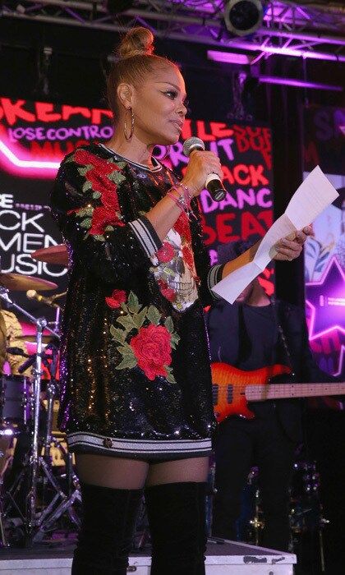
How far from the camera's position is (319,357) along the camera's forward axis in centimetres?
668

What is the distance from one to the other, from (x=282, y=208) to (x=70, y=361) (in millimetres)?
5383

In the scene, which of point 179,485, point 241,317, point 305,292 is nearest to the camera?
point 179,485

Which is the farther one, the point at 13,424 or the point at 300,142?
the point at 300,142

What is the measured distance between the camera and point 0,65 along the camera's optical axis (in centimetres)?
660

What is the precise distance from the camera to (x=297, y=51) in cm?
680

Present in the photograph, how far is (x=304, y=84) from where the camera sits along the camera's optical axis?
23.6 feet

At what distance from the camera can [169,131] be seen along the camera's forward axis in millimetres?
1954

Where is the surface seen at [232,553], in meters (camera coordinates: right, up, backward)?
(0.22, -0.99, -2.98)

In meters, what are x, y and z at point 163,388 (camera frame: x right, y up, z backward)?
(-0.02, -0.22, -1.77)

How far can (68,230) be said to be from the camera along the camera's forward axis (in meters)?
1.83

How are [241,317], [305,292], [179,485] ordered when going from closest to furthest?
[179,485], [241,317], [305,292]

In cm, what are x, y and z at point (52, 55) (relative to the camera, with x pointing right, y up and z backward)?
(-100, 193, -668)

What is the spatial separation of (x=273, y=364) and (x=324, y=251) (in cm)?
244

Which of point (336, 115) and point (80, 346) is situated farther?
point (336, 115)

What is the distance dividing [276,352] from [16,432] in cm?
156

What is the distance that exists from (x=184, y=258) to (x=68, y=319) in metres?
0.31

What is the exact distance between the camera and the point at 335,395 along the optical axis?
14.9 feet

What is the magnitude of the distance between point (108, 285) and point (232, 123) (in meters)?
5.08

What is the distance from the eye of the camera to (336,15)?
6.54 m

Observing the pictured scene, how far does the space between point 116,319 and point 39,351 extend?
296 cm

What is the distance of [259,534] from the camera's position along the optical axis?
4.98 m

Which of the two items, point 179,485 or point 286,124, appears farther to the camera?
point 286,124
